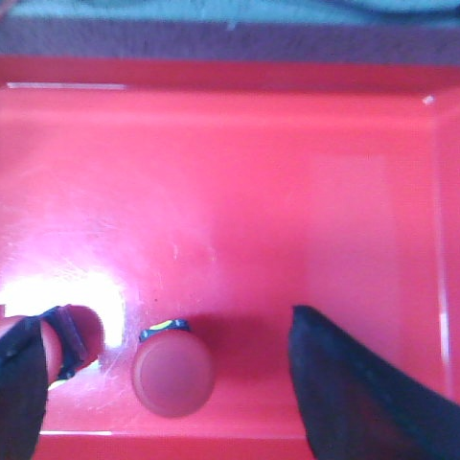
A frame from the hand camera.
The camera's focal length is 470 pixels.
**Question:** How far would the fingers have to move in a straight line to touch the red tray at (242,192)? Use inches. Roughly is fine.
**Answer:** 8

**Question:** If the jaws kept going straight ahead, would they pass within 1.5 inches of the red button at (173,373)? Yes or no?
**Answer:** no

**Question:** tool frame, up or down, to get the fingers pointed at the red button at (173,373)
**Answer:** down

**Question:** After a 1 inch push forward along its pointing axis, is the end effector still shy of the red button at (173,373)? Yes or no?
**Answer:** yes

